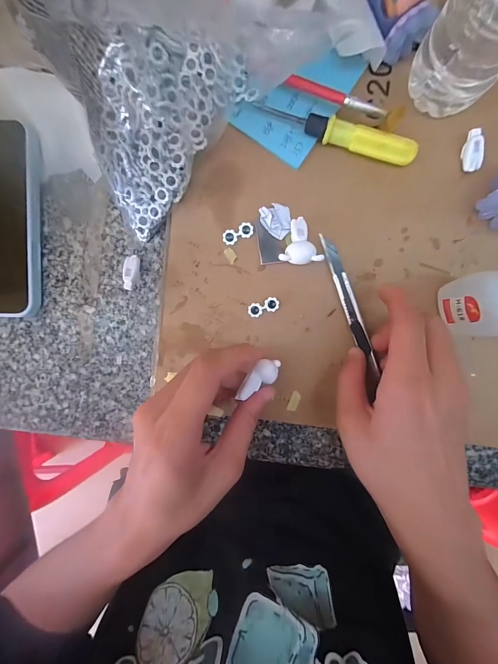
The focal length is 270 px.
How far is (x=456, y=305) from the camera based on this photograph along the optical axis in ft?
0.657

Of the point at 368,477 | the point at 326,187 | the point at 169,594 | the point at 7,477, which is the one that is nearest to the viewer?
the point at 368,477

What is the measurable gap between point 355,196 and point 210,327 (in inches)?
6.43

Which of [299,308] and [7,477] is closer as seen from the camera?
[299,308]

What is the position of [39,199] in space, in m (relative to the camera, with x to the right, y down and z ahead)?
(-0.183, -0.116, 0.233)

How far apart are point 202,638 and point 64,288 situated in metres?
0.311

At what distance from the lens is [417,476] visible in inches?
6.11

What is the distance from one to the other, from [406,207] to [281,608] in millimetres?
344

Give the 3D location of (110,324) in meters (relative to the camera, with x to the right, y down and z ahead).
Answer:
(-0.125, -0.006, 0.239)

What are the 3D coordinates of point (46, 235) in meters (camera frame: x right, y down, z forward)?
(-0.182, -0.086, 0.238)

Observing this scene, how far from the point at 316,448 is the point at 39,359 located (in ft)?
0.861

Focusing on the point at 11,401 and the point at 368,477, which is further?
the point at 11,401

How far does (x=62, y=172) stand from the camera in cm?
23.4

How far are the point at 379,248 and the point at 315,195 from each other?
0.070 meters

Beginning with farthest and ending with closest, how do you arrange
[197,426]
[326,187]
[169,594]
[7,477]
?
[7,477]
[169,594]
[326,187]
[197,426]

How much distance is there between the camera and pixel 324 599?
246 millimetres

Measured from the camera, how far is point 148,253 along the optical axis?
0.235 meters

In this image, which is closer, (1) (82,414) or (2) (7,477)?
(1) (82,414)

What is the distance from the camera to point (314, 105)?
21.6cm

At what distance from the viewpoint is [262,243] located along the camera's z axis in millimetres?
219

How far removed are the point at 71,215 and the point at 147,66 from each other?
0.430 ft

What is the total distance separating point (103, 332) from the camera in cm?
23.9

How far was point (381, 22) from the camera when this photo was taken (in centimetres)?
19.3
